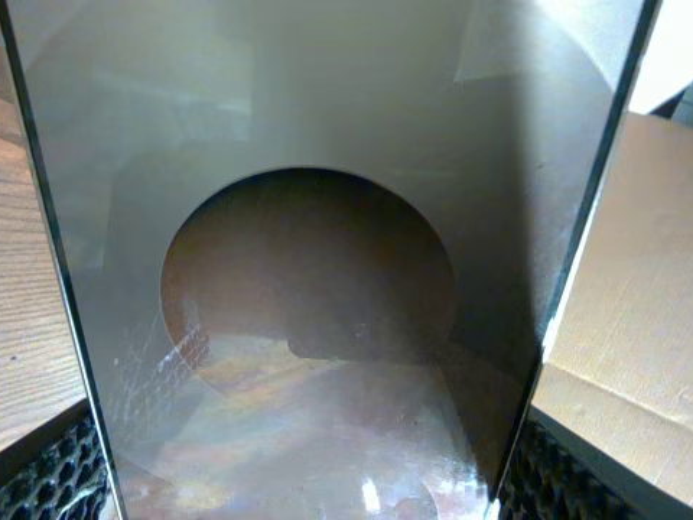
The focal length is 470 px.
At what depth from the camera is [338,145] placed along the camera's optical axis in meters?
0.065

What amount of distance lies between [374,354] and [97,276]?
4.7 centimetres

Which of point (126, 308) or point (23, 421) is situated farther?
point (23, 421)

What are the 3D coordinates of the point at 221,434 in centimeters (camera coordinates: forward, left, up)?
(8.7, 2.4, -3.3)

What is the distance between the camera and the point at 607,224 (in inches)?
29.78

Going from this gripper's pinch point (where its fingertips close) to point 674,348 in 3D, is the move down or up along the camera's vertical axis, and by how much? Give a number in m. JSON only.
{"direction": "down", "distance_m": 0.098}

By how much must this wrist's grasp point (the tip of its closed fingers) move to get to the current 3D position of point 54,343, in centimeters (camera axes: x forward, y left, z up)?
(17.1, 16.6, -1.6)

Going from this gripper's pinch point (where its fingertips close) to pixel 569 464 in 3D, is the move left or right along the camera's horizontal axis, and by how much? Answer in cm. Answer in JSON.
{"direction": "right", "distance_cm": 4.4}

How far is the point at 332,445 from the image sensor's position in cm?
9.0

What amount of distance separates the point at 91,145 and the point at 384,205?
43 mm

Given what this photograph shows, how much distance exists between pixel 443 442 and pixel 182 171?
67 millimetres

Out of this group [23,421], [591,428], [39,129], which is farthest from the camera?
[591,428]

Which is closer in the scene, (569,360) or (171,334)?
(171,334)

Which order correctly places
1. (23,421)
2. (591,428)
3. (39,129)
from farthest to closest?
(591,428) > (23,421) > (39,129)

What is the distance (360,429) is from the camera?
88 millimetres

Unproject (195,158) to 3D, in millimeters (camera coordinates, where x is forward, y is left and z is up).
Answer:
(65, 21, 14)

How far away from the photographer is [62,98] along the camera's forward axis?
0.060 meters

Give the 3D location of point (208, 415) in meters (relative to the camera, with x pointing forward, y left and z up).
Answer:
(0.085, 0.026, -0.029)

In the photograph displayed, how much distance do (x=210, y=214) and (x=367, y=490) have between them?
0.064 metres

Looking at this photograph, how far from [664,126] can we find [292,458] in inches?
33.25

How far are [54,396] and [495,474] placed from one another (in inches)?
11.59

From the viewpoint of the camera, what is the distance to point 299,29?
5.8 cm

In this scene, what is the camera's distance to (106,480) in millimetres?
90

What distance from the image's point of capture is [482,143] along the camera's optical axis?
6.6 cm

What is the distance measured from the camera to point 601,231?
758 mm

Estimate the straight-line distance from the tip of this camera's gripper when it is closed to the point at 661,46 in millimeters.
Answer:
670

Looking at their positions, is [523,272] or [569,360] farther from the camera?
[569,360]
